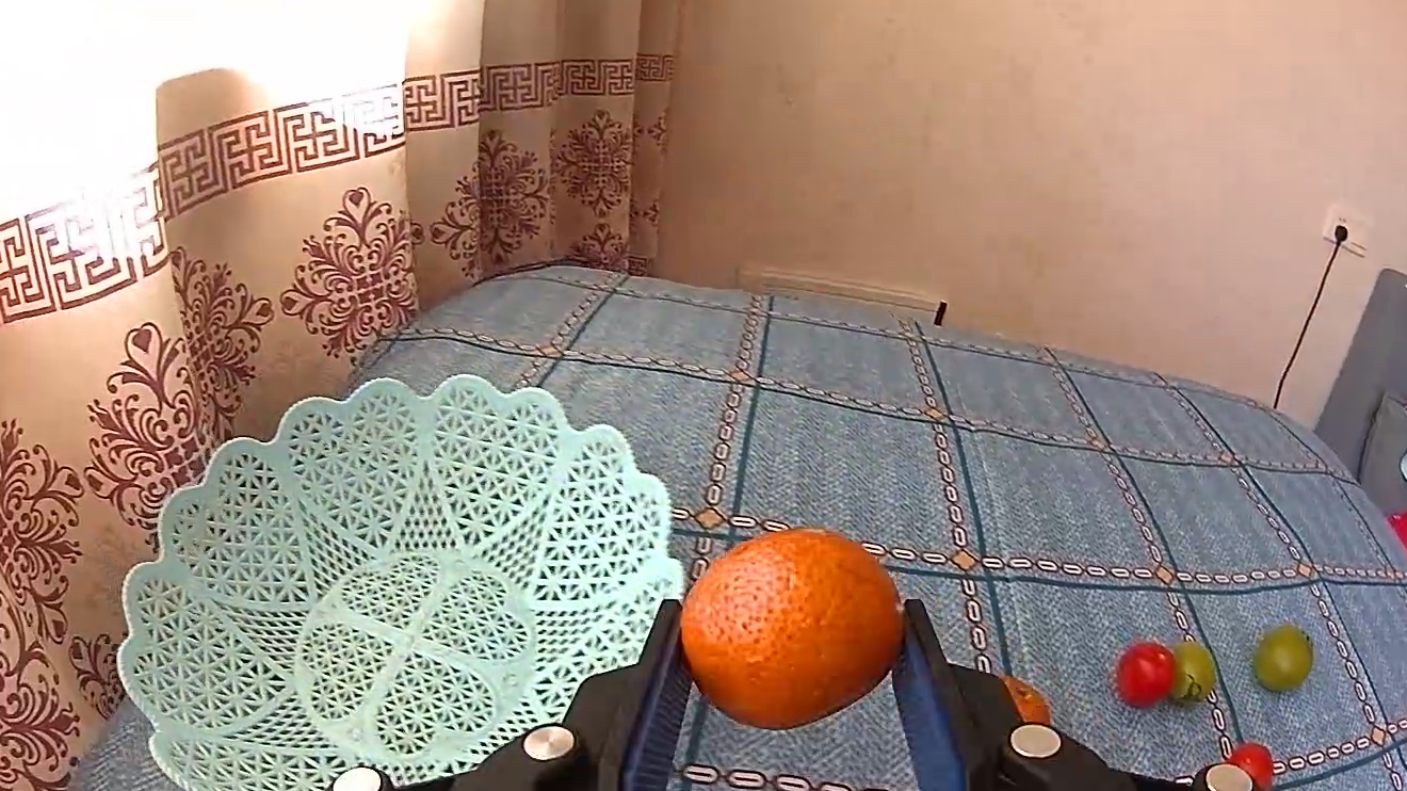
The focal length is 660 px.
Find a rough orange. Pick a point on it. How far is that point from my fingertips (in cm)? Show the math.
Where the fingertips would meet: pixel (785, 629), depth ≈ 13.1 cm
Rough orange: pixel (791, 625), depth ≈ 9.7 cm
Forward = object depth − fingertip depth = 9.7 − 13.1 = -3.4 cm
Right of the fingertips ≈ 0.1 cm
Down from the fingertips ≈ -1.0 cm
Total distance = √(forward² + right² + down²) = √((-3.4)² + 0.1² + (-1.0)²) = 3.5 cm
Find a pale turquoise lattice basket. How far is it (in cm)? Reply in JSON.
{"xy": [394, 586], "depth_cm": 23.9}
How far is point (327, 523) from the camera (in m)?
0.24
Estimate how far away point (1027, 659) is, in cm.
27.3
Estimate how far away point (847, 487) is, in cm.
34.8
